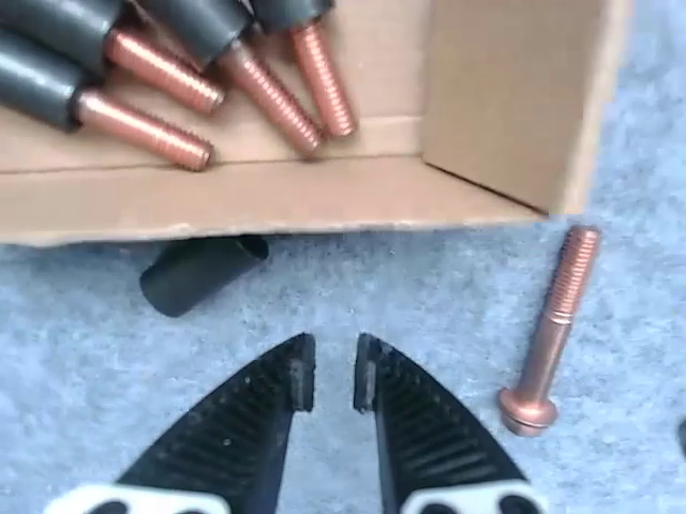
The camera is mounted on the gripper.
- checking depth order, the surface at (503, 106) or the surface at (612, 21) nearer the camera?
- Should be the surface at (612, 21).
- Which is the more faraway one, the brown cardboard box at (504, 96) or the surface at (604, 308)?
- Looks like the surface at (604, 308).
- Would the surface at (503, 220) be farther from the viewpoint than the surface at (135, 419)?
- no
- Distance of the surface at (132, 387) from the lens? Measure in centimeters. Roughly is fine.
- 17 centimeters.
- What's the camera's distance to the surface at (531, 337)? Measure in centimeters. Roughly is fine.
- Its depth is about 16 centimeters.
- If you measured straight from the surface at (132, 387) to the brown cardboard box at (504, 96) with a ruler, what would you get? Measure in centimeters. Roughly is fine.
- approx 15 centimeters
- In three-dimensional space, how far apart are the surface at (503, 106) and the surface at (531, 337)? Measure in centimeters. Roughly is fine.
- About 9 centimeters, straight-line.
